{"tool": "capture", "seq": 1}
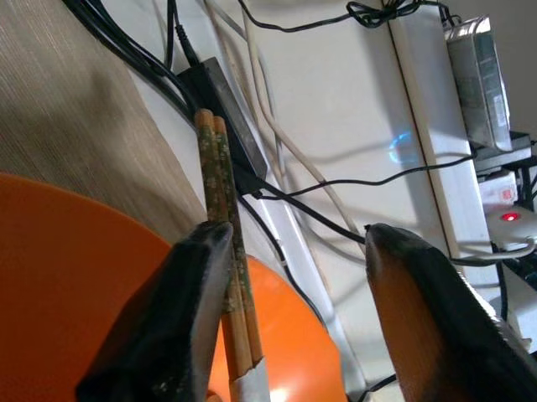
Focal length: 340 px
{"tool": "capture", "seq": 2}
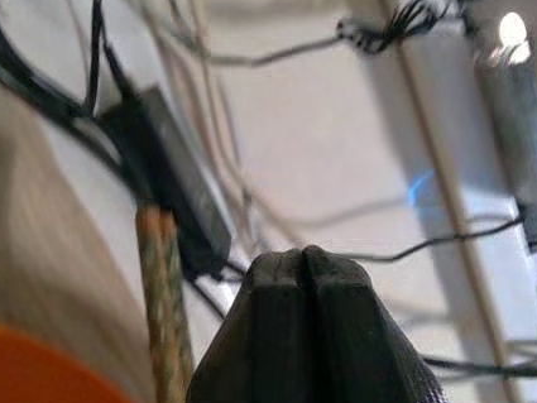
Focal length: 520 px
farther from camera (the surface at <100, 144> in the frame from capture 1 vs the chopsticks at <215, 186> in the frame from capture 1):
The surface at <100, 144> in the frame from capture 1.
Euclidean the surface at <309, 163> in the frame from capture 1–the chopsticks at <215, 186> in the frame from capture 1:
25.5 cm.
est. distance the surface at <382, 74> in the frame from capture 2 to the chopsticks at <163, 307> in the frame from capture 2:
29.9 cm.
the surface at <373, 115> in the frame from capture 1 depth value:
36.9 cm.
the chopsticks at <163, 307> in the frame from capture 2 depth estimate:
14.2 cm.
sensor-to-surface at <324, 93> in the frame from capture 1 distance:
36.5 cm.
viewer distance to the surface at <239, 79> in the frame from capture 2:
39.1 cm.
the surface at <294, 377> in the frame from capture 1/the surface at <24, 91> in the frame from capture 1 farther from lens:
The surface at <294, 377> in the frame from capture 1.
